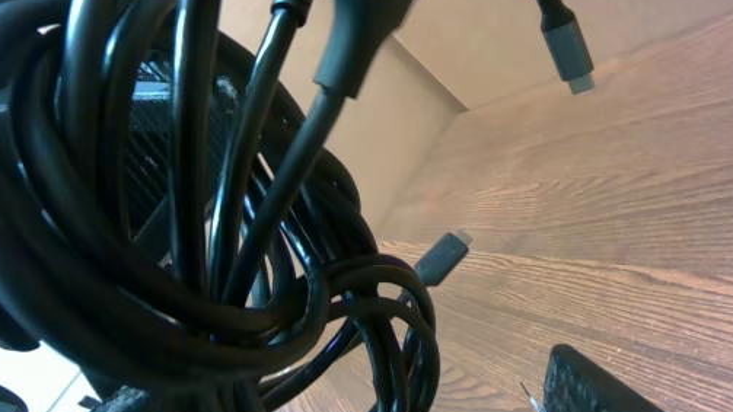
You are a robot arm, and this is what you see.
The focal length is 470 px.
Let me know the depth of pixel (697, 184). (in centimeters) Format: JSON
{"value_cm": 43.9}
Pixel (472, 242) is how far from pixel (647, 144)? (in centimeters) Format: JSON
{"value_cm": 27.7}
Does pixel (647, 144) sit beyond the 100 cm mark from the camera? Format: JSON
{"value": false}
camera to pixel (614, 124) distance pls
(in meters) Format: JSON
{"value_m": 0.606}
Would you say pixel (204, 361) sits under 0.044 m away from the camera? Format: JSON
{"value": false}
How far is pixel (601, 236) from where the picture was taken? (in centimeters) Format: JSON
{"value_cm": 50.1}
